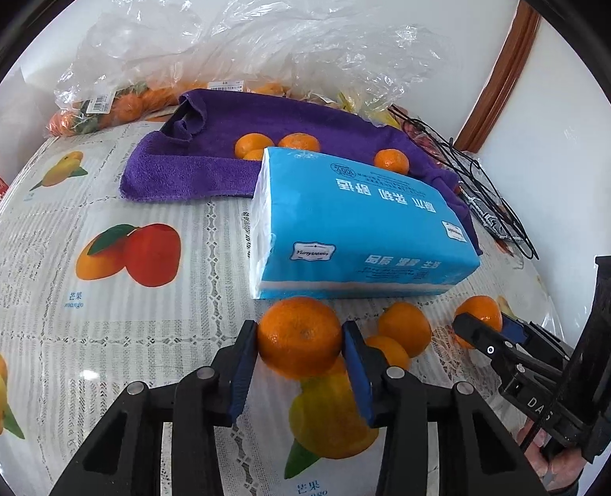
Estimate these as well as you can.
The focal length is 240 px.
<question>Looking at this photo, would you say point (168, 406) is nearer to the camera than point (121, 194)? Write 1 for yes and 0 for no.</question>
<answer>1</answer>
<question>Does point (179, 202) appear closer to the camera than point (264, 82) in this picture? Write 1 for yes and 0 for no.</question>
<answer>1</answer>
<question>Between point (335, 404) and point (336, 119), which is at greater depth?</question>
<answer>point (336, 119)</answer>
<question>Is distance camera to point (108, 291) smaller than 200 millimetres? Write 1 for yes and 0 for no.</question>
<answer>1</answer>
